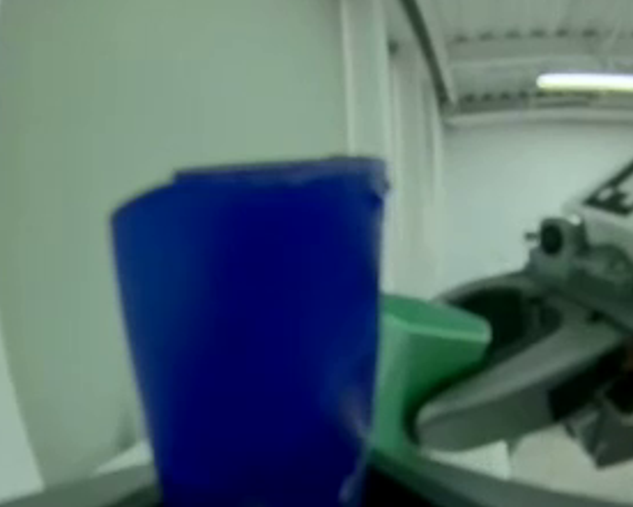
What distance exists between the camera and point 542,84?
3.056 metres

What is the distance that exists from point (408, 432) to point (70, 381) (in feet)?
1.858

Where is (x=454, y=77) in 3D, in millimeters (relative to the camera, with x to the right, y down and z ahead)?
(1569, -1998, 3641)

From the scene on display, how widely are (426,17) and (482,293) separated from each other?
282.3 centimetres

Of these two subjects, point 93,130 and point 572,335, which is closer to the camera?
point 572,335

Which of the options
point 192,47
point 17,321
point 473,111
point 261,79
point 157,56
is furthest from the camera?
point 473,111

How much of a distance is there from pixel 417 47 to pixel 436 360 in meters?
3.181

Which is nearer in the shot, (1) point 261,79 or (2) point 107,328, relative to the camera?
(2) point 107,328

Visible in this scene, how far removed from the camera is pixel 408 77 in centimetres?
257.0

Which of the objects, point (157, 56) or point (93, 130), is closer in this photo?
point (93, 130)

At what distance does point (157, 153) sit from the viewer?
2.144 feet

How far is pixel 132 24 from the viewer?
0.577 m

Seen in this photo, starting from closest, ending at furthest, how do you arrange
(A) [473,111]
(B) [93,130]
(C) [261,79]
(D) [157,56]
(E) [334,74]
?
(B) [93,130] → (D) [157,56] → (C) [261,79] → (E) [334,74] → (A) [473,111]

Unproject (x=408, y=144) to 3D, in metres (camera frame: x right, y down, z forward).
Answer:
(0.702, -0.835, 2.582)

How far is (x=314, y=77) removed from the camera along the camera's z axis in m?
1.361

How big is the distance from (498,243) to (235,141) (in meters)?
4.280

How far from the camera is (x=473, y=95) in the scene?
4181 millimetres

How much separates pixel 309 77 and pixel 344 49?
55.5cm

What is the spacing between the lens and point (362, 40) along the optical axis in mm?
1675

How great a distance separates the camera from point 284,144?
44.67 inches

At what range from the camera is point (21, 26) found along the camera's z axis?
38.2cm

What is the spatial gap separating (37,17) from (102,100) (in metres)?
0.180

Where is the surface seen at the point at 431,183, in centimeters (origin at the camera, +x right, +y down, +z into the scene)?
(113.1, -69.6, 334.7)
